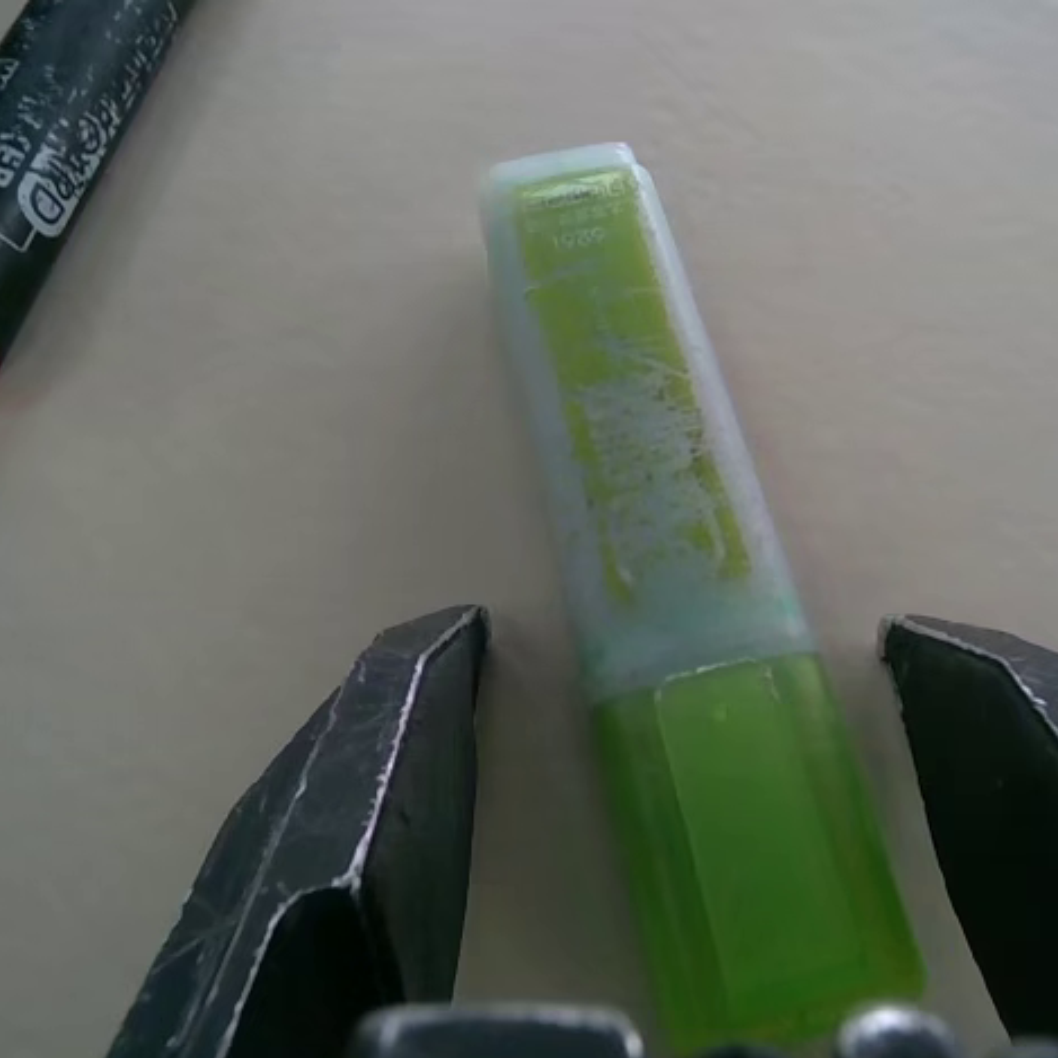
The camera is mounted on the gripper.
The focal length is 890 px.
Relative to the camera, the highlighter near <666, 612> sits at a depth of 9.1 cm.
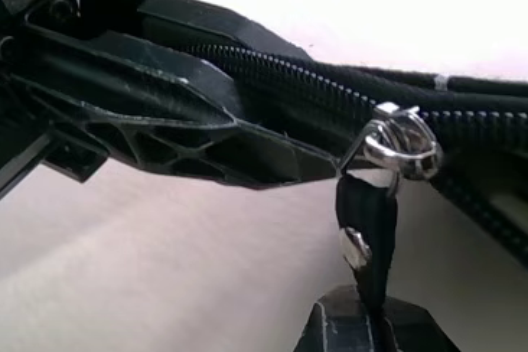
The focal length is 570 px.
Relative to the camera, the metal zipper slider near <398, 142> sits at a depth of 7.0 cm.
